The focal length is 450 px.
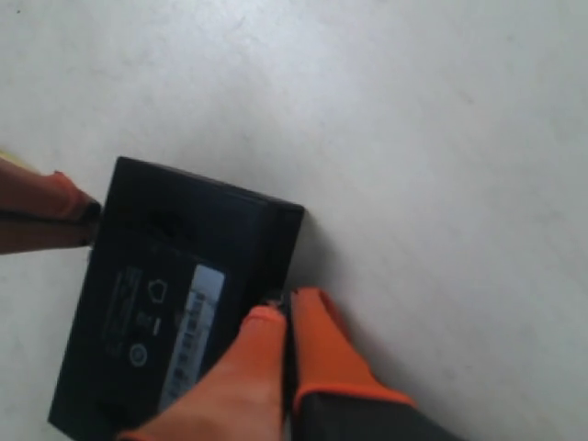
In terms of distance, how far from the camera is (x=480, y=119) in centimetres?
11.4

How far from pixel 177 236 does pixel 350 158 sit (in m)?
0.052

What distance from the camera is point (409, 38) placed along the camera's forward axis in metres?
0.123

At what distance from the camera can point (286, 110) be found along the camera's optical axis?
0.444 feet

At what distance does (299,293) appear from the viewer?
11.2 cm

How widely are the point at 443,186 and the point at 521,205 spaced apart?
1.8 centimetres

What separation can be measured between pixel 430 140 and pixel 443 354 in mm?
55

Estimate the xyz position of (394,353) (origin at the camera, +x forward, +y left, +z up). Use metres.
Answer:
(0.119, -0.026, -0.039)

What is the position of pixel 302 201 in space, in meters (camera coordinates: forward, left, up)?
(0.131, -0.003, 0.001)

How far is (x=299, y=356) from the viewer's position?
0.278 ft

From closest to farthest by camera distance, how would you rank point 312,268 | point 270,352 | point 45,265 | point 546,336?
point 270,352 < point 546,336 < point 312,268 < point 45,265

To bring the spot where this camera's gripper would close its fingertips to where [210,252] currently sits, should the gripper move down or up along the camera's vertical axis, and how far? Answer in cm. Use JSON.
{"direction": "up", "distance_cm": 2.1}

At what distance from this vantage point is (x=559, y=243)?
10.6cm

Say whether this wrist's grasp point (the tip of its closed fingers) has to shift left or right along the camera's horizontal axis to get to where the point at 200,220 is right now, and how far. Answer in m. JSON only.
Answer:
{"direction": "left", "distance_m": 0.021}

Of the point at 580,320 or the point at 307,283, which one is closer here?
the point at 580,320

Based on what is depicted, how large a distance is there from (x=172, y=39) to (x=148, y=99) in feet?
0.071

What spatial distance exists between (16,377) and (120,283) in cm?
9.5

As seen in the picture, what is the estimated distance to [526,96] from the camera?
11.1 cm

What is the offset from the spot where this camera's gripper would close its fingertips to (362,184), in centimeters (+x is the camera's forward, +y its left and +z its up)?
(0.5, -2.0, 3.7)

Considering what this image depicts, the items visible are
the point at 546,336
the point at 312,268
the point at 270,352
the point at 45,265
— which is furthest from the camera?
the point at 45,265

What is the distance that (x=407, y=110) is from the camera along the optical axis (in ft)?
0.400

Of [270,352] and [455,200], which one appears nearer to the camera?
[270,352]

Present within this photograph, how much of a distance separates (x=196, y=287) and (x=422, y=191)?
0.062m

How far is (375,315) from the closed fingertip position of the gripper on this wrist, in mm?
23

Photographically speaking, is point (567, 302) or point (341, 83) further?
point (341, 83)

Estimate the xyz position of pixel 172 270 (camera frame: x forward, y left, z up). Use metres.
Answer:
(0.106, 0.028, -0.016)

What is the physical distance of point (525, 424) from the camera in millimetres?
106
